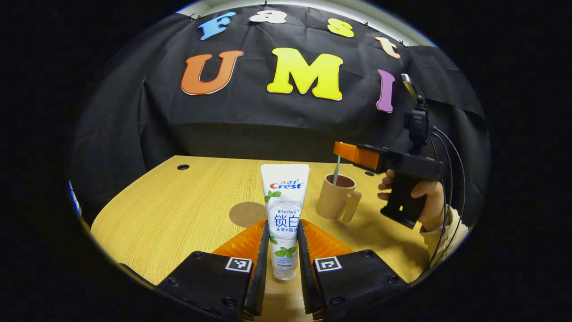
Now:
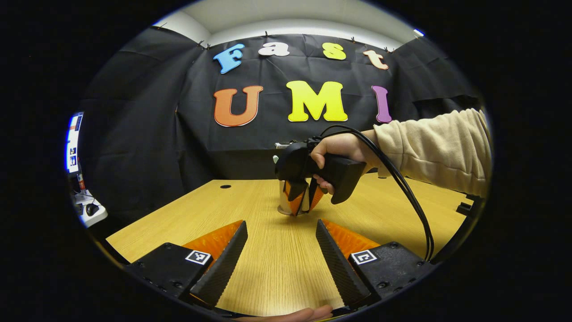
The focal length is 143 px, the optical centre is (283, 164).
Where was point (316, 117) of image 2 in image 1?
[303, 90]
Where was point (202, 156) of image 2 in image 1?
[164, 130]
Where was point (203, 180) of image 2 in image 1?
[165, 156]
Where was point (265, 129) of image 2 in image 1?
[236, 100]
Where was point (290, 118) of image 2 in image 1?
[270, 88]
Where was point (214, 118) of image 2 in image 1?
[181, 85]
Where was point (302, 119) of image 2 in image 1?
[284, 90]
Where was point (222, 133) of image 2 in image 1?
[186, 103]
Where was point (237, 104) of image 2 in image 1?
[209, 70]
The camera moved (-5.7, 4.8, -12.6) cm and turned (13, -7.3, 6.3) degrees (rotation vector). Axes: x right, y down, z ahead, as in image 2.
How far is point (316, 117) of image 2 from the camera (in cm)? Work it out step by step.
In image 1: (303, 90)
Lens distortion: too large to triangulate
Depth: about 72.6 cm
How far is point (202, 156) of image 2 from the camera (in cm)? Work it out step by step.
In image 1: (164, 130)
Lens distortion: too large to triangulate
Depth: about 70.1 cm
